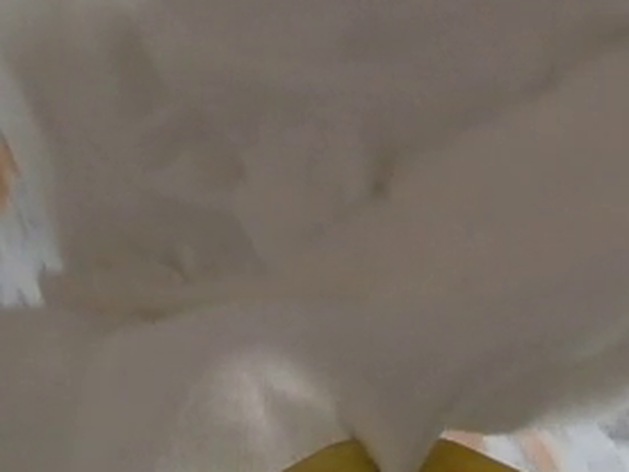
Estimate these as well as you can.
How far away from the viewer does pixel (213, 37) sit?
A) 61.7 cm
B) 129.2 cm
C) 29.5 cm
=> C)
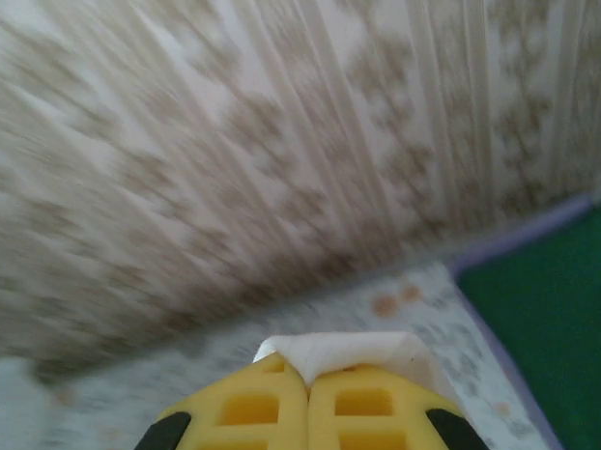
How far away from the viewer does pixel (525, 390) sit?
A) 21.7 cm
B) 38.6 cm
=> B)
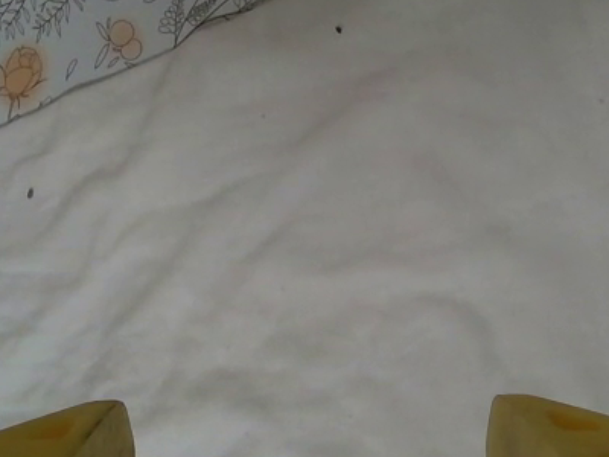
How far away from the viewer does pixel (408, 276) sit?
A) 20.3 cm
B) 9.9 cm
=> A)
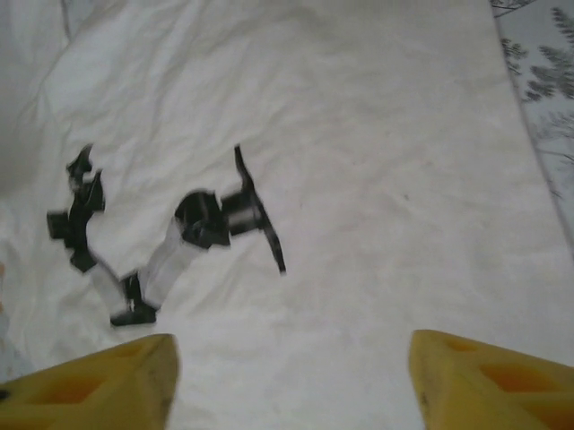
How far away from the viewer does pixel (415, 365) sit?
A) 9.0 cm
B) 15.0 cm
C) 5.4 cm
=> A)
